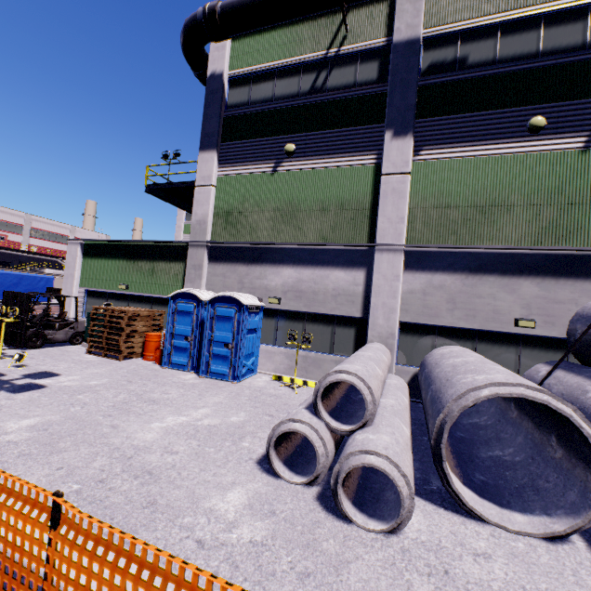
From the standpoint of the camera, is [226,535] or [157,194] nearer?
[226,535]

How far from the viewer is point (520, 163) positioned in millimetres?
9174

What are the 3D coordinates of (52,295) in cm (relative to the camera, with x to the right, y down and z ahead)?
(-1081, -2, 1323)

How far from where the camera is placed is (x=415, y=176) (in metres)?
10.2

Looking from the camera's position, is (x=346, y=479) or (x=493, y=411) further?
(x=493, y=411)

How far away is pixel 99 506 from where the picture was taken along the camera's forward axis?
375 cm

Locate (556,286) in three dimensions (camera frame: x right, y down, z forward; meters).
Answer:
(7.61, -0.26, 8.68)

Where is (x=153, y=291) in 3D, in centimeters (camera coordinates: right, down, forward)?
(-664, -19, 1393)

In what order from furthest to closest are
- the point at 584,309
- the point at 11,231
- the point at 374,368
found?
the point at 11,231, the point at 584,309, the point at 374,368

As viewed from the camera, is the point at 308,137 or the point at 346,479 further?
the point at 308,137

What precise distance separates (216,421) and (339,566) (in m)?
4.12

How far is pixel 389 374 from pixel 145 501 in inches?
271

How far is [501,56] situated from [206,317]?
13.0 metres

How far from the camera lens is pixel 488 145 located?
9508 mm

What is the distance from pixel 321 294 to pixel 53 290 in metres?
14.5

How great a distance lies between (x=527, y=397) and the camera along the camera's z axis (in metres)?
4.01

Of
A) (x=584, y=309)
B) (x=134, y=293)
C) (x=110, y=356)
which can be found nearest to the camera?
(x=584, y=309)

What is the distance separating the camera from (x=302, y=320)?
37.5 ft

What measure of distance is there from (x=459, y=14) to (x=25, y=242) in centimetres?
7202

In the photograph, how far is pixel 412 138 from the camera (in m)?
10.1

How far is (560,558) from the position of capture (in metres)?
3.63

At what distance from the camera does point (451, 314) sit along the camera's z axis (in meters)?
9.57

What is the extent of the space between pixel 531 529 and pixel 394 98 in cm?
1194
